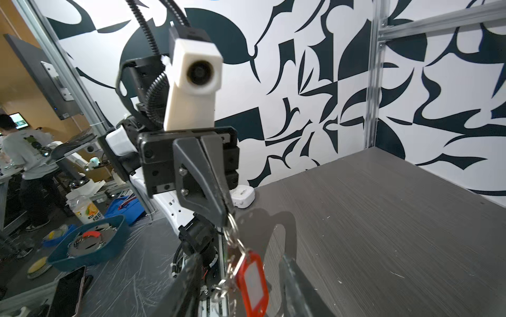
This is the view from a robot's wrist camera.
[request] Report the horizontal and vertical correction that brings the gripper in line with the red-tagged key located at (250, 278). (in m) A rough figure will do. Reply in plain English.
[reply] 0.01 m right and 0.04 m down in the end effector's frame.
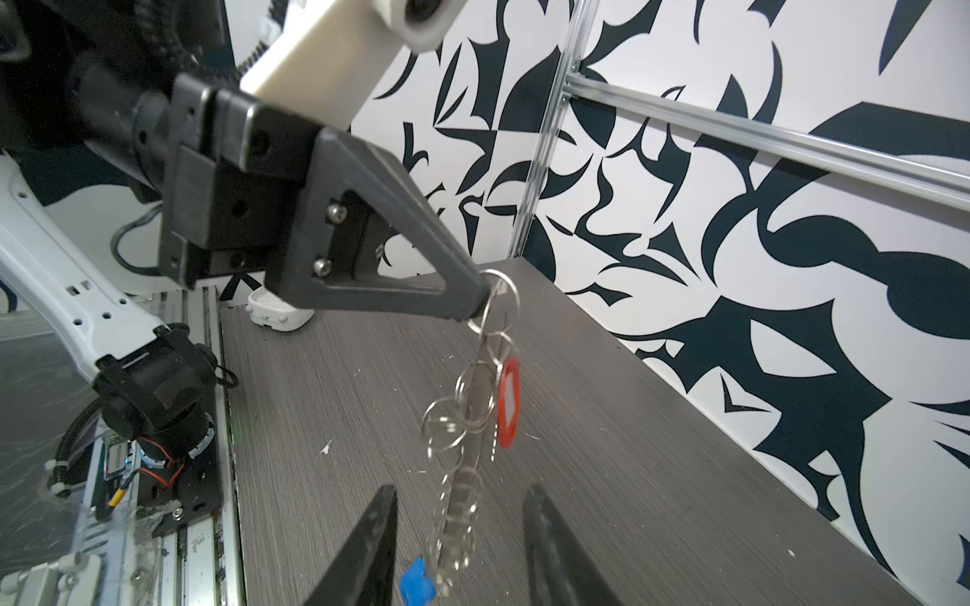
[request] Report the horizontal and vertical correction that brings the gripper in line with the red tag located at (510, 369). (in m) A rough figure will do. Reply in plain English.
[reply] 0.02 m right and 0.01 m up in the end effector's frame.
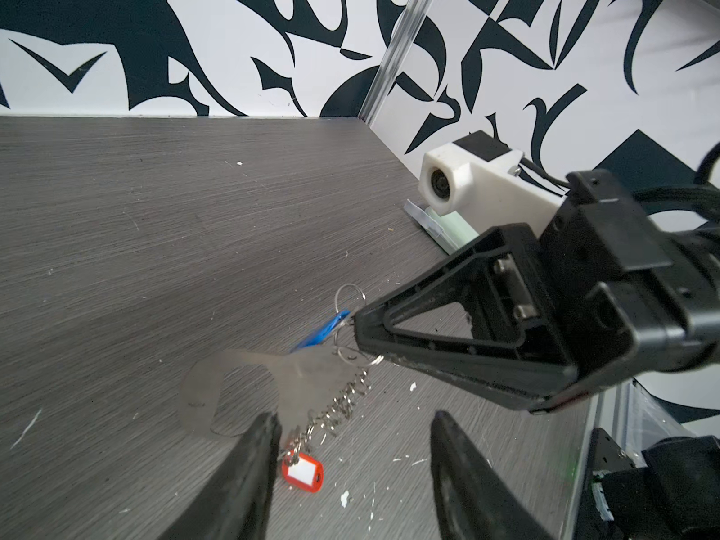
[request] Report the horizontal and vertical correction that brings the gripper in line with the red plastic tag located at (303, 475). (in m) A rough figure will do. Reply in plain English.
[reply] 0.04 m left and 0.18 m down in the end effector's frame.
